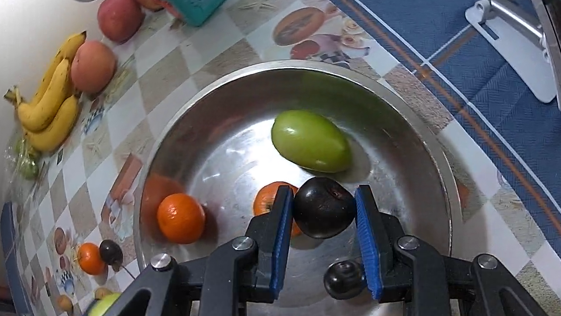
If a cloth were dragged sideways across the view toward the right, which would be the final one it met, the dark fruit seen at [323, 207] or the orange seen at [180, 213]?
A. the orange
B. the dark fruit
B.
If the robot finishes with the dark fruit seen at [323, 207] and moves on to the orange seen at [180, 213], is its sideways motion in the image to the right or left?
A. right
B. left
B.
